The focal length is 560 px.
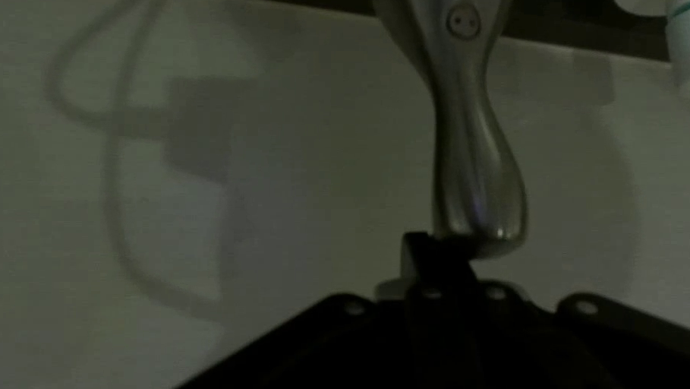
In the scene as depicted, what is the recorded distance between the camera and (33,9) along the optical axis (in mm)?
257

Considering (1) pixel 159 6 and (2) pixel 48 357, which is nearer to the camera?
(2) pixel 48 357

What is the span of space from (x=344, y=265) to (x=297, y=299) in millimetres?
27

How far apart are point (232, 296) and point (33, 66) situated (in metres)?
0.137

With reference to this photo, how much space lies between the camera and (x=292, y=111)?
0.902 feet

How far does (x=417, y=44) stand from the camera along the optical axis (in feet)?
0.568

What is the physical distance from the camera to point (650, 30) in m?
0.301

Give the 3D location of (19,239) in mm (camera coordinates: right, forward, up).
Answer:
(-139, 235, -19)

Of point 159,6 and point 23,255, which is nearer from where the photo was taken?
point 23,255

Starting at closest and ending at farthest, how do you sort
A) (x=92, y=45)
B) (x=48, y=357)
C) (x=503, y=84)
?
1. (x=48, y=357)
2. (x=92, y=45)
3. (x=503, y=84)

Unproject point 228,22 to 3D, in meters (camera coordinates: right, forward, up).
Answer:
(-0.058, 0.277, 0.084)

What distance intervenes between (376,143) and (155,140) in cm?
10.6

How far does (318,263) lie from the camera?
0.262 metres

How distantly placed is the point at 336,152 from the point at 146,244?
0.099 m

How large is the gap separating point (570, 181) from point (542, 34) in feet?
0.265

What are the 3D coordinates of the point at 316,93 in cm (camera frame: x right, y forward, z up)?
(-1.4, 28.0, 5.0)

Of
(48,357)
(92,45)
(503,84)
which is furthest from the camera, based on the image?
(503,84)

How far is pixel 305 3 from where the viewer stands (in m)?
0.284

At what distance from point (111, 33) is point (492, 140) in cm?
19.7

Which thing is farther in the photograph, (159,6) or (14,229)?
(159,6)

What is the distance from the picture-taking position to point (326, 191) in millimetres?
270

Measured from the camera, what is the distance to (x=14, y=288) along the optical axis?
9.07 inches

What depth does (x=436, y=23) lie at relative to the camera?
0.169 metres
